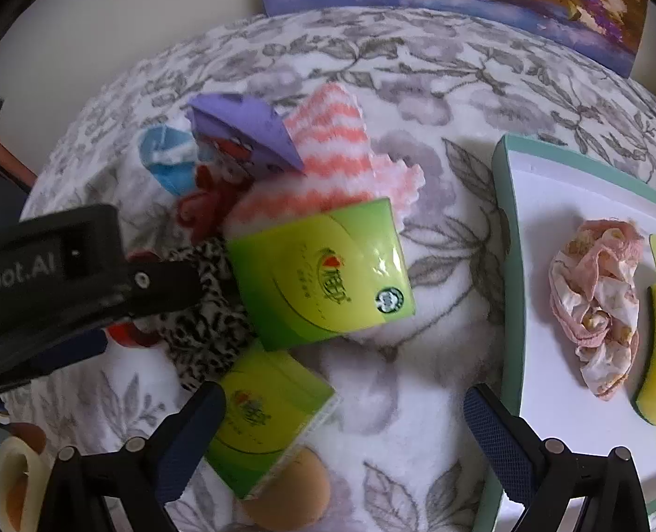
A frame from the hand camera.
How far away from the viewer does the point at column 196, row 134 sit?
A. 0.109 metres
B. 0.053 metres
C. 0.223 metres
=> A.
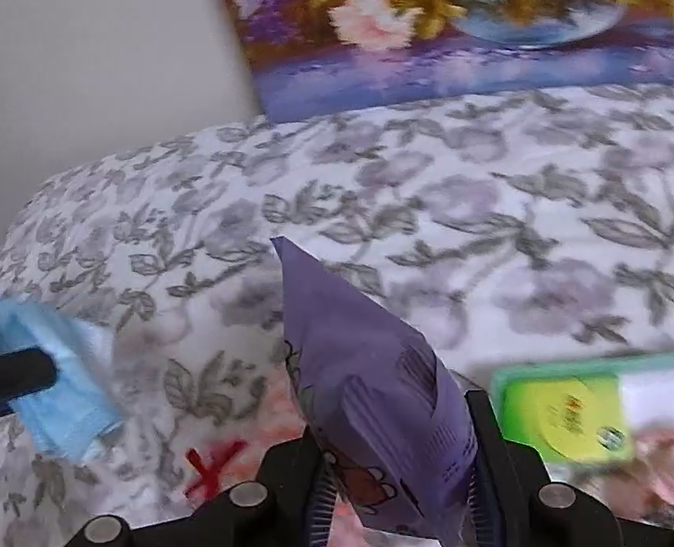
How far away from the viewer does the point at column 263, row 539 sit?
A. 0.040 metres
B. 0.072 metres
C. 0.242 metres
D. 0.132 metres
=> B.
